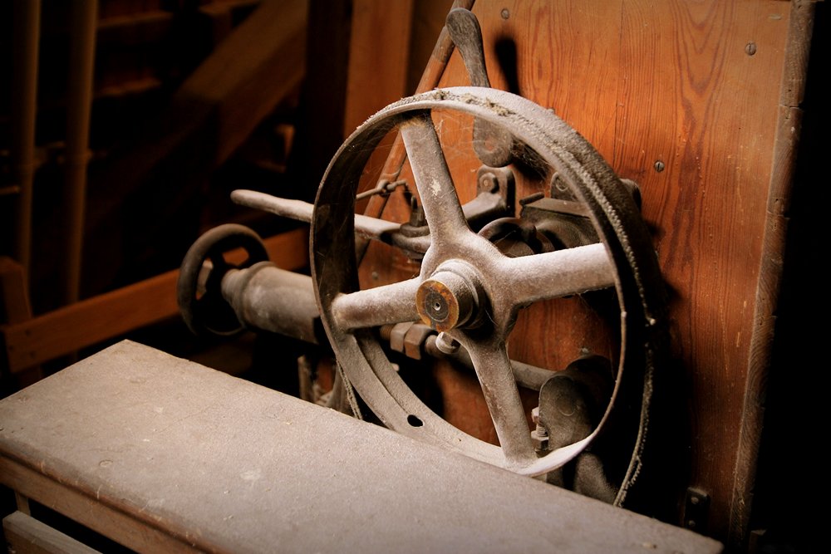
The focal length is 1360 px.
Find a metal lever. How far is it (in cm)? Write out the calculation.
Position in the image: (478, 72)
Opposite edges: (459, 7), (498, 165)
Size in pixels = sqrt((498 - 459)^2 + (165 - 7)^2) = 163 px
True size ≈ 17.1 cm
Distance from the camera = focal length * true size / size in pixels = 1360 * 17.1 / 163 = 142.7 cm
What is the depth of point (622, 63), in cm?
139.0
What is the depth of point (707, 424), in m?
1.391
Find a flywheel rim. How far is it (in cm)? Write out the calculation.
Position in the image: (586, 190)
Opposite edges: (317, 203), (662, 323)
Size in pixels = sqrt((662 - 317)^2 + (323 - 203)^2) = 365 px
True size ≈ 34.2 cm
Distance from the camera = focal length * true size / size in pixels = 1360 * 34.2 / 365 = 127.4 cm
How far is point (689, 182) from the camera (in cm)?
136.2
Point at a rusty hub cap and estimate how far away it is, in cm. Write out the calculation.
Position in the image: (446, 301)
Opposite edges: (418, 311), (475, 290)
Size in pixels = sqrt((475 - 418)^2 + (311 - 290)^2) = 61 px
True size ≈ 6.0 cm
Distance from the camera = focal length * true size / size in pixels = 1360 * 6.0 / 61 = 133.8 cm
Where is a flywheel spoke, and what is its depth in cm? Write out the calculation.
Position in the image: (433, 180)
Opposite edges: (415, 117), (451, 238)
Size in pixels = sqrt((451 - 415)^2 + (238 - 117)^2) = 126 px
True size ≈ 12.7 cm
Distance from the camera = focal length * true size / size in pixels = 1360 * 12.7 / 126 = 137.1 cm
